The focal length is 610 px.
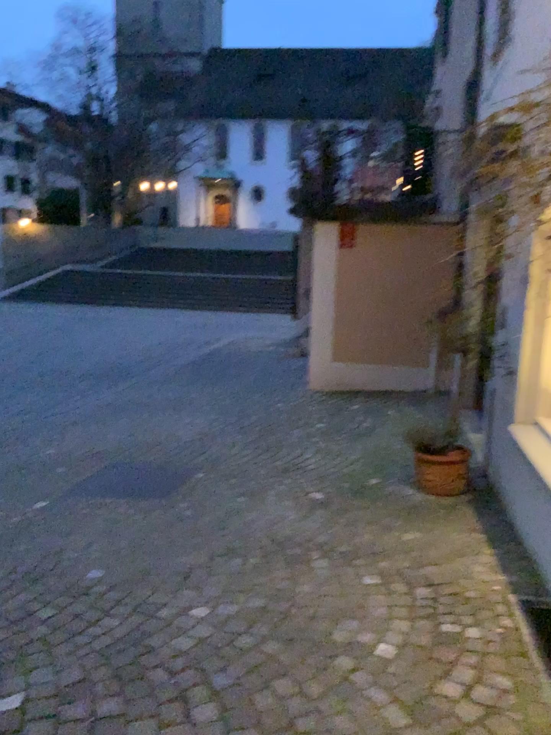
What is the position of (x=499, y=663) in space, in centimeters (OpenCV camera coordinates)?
(82, 111, 222)

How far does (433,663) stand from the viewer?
7.31ft

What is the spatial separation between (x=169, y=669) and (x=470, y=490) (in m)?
2.55

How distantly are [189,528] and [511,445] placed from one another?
1.92 meters

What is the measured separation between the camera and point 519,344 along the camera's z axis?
3.45 metres

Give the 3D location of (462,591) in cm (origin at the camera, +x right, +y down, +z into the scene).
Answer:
(85, 105, 275)

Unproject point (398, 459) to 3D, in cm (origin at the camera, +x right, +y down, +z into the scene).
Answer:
(98, 79, 479)

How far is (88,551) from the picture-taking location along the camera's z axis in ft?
11.0

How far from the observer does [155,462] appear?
16.1 feet

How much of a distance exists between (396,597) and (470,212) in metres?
2.01

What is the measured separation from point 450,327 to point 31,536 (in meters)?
2.92

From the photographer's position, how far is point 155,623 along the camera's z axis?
2.58m

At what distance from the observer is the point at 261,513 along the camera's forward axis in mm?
3826

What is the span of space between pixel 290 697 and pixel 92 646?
2.79ft

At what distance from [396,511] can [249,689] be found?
1913 mm

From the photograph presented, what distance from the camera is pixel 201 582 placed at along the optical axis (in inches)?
116

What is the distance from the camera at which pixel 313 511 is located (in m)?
3.84

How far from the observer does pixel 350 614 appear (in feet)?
8.47
